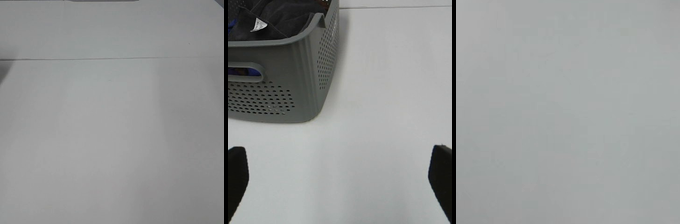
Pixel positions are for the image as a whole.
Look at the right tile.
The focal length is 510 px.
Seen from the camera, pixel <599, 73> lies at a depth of 0.389 m.
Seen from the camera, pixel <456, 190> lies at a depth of 0.350 m.
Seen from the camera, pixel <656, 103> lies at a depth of 0.377 m.
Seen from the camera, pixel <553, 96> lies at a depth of 0.381 m.
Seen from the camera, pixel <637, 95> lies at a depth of 0.380 m.
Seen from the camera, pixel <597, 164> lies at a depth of 0.356 m.
